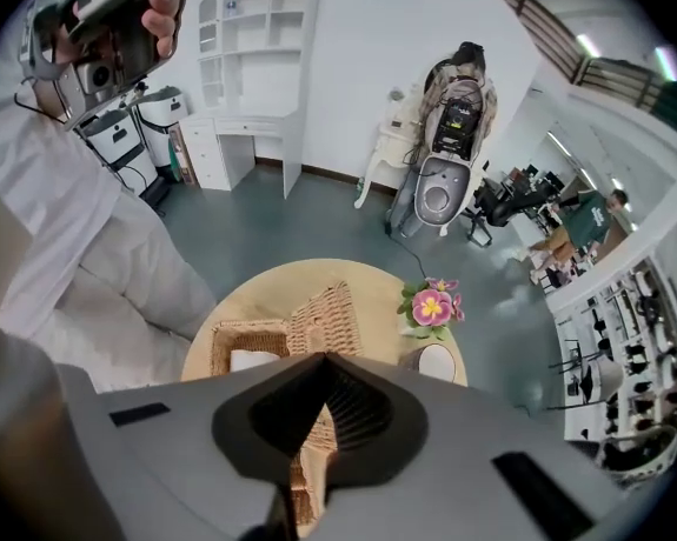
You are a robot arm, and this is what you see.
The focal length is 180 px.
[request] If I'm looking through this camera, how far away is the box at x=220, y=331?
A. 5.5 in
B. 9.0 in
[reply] B
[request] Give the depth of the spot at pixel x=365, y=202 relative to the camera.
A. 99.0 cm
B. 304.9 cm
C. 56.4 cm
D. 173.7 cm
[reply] D
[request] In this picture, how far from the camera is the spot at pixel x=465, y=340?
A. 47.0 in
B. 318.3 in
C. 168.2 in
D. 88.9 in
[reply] A
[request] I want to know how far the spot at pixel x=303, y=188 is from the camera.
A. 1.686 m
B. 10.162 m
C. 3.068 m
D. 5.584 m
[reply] A
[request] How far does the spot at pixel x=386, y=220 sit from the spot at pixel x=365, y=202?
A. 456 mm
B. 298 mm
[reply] B
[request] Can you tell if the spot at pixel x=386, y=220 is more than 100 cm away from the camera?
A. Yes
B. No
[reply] A
